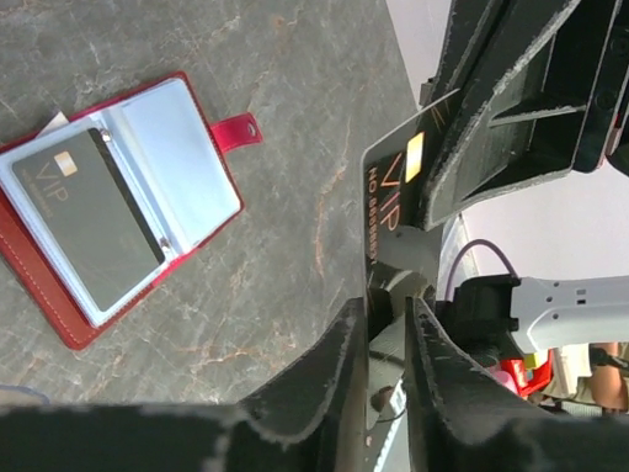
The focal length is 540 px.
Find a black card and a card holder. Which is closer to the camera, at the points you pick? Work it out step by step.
Black card: at (70, 178), depth ~ 26.8 cm
Card holder: at (233, 133), depth ~ 37.4 cm
Depths: 26.8 < 37.4
Closer: black card
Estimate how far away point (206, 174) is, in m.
0.353
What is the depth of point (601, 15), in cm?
16.8
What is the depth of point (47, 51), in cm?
27.4
